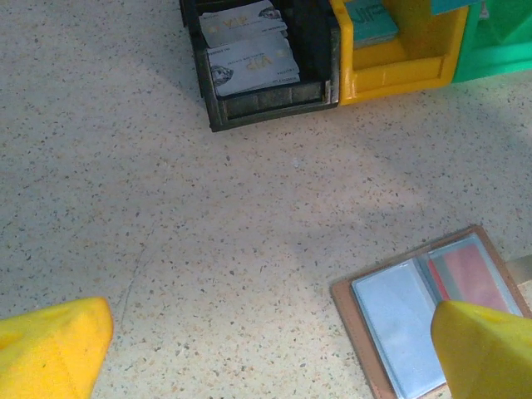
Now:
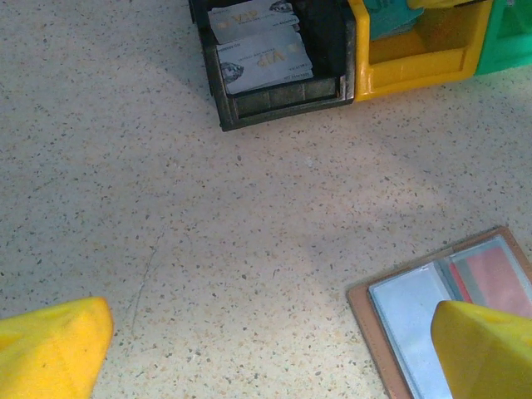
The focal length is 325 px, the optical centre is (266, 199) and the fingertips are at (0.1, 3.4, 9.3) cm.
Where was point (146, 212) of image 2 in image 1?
[136, 209]
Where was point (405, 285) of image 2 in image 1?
[386, 280]
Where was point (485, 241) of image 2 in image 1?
[461, 239]
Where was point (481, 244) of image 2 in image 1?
[457, 242]
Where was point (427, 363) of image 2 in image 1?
[406, 355]
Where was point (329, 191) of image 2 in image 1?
[314, 191]
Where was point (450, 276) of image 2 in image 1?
[428, 272]
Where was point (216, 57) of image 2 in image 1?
[207, 60]
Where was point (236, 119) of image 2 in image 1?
[225, 120]
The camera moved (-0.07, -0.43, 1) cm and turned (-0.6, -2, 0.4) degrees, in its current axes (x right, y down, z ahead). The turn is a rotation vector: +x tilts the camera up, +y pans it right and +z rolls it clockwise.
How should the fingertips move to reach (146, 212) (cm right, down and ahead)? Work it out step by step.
In image 1: (136, 209)
Lens distortion: small
With the camera's turn undone = (136, 209) rotated by (0.6, 2, -0.4) degrees = (149, 206)
Parallax in y = 206 - 212 = -6 px, too small to triangulate
Depth ~ 27.8 cm
Right of the camera = (x - centre x) * depth / focal length = (146 - 266) * 27.8 / 325 = -10.3 cm
Down from the camera = (y - centre y) * depth / focal length = (212 - 199) * 27.8 / 325 = 1.1 cm
From the fingertips = (right, down, depth) - fingertips = (-10.3, 1.1, 27.8) - (0.1, 3.4, 9.3) = (-10.4, -2.3, 18.5) cm
Would the fingertips close on that exact spot? no
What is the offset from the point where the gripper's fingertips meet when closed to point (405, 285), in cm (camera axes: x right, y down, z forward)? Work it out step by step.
In image 1: (386, 280)
Lens distortion: small
With the camera's turn undone = (386, 280) rotated by (0.6, 2, -0.4) degrees = (399, 277)
Parallax in y = 277 - 285 = -8 px, too small to triangulate
Depth ~ 26.0 cm
Right of the camera = (x - centre x) * depth / focal length = (405 - 266) * 26.0 / 325 = 11.1 cm
Down from the camera = (y - centre y) * depth / focal length = (285 - 199) * 26.0 / 325 = 6.9 cm
From the fingertips = (right, down, depth) - fingertips = (11.1, 6.9, 26.0) - (0.1, 3.4, 9.3) = (11.0, 3.5, 16.7) cm
Would the fingertips close on that exact spot? no
